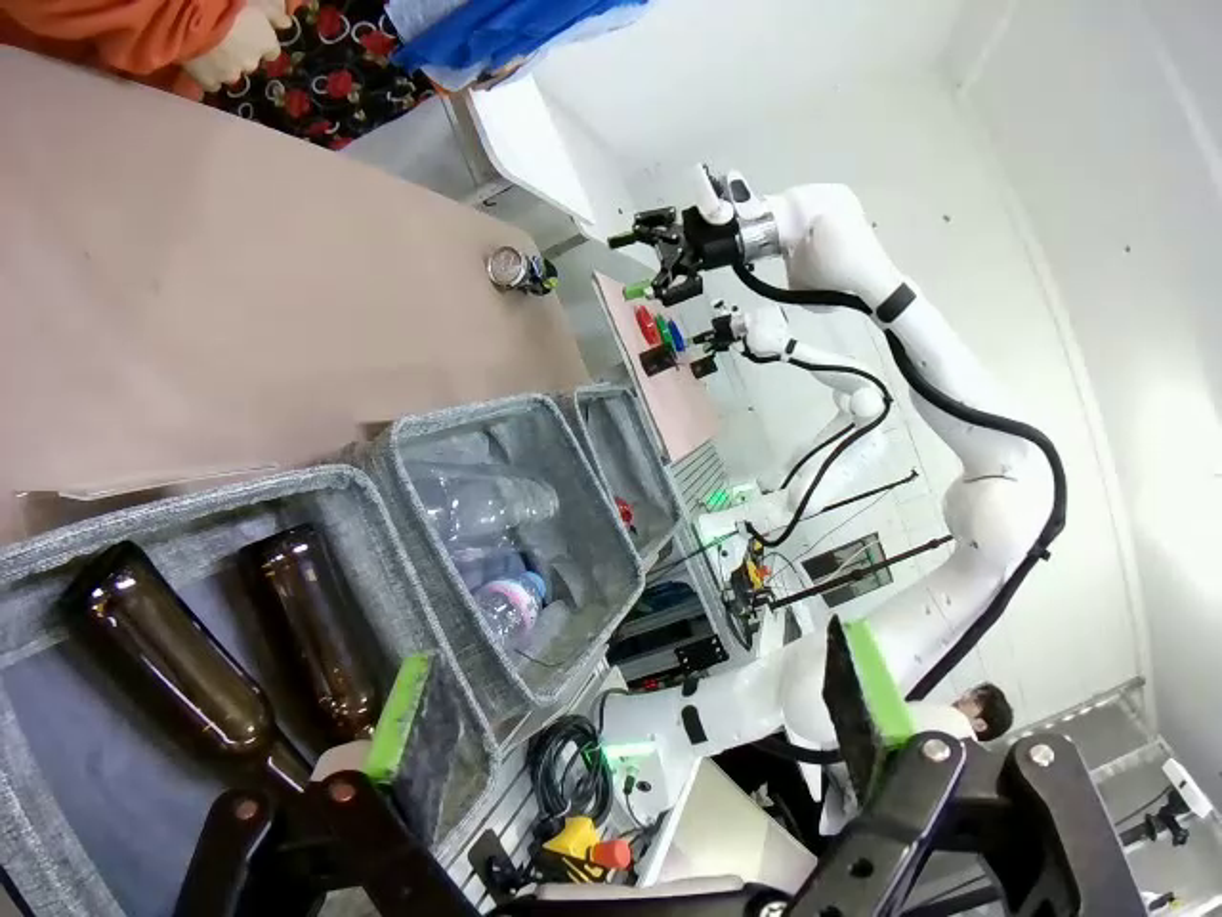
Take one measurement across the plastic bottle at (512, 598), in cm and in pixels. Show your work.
True span ~ 4.6 cm
Edge pixels: (503, 579), (528, 628)
Apparent span = sqrt((528 - 503)**2 + (628 - 579)**2) = 55 px
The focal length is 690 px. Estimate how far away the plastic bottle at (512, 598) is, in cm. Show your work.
Depth = focal length * true span / apparent span = 690 * 4.6 / 55 = 57.7 cm
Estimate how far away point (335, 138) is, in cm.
104.7
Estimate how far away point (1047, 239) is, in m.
2.701
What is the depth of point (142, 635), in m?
0.257
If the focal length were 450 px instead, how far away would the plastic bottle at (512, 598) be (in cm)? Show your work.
Depth = focal length * true span / apparent span = 450 * 4.6 / 55 = 37.6 cm
